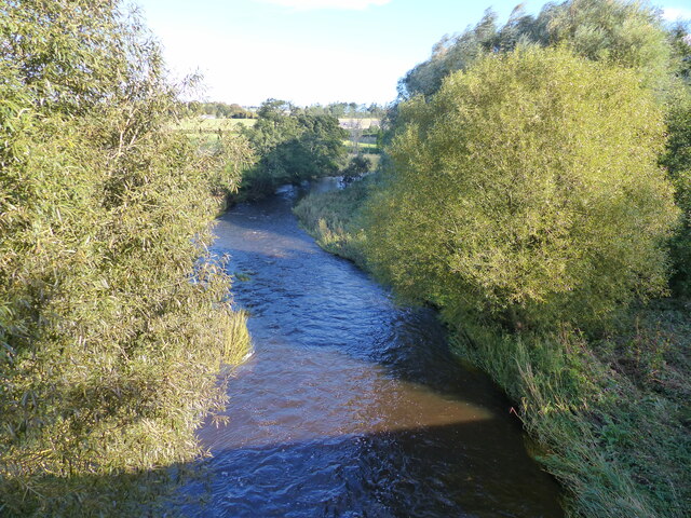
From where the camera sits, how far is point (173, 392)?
8930 mm

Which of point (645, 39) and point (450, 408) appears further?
point (645, 39)

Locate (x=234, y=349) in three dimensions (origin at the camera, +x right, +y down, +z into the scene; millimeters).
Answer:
(-5283, 4304, 18078)

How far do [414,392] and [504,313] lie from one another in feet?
18.4

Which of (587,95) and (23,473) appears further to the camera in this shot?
(587,95)

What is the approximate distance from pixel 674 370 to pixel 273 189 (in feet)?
214

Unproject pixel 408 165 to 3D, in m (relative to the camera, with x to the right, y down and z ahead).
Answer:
(3.41, -5.05, 20.47)

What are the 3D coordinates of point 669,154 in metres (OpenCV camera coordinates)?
(16.47, -5.29, 19.22)

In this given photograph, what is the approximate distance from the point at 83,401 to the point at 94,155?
5.07 meters

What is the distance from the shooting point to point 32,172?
6.18 meters

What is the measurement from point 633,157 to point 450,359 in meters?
12.4

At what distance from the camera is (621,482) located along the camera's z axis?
31.9ft

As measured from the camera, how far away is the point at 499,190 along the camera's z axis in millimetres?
15164

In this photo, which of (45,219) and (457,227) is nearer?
(45,219)

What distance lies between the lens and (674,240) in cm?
1767

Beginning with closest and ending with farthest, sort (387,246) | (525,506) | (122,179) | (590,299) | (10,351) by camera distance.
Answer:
(10,351) → (122,179) → (525,506) → (590,299) → (387,246)

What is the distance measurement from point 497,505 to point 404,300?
11.2 meters

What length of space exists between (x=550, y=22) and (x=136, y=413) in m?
34.5

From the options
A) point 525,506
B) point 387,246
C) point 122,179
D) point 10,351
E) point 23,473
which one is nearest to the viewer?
point 10,351

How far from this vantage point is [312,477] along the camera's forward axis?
12.0 m

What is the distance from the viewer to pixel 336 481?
1189 cm

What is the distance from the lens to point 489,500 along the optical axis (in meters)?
11.2

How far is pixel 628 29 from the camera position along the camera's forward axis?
23641 mm
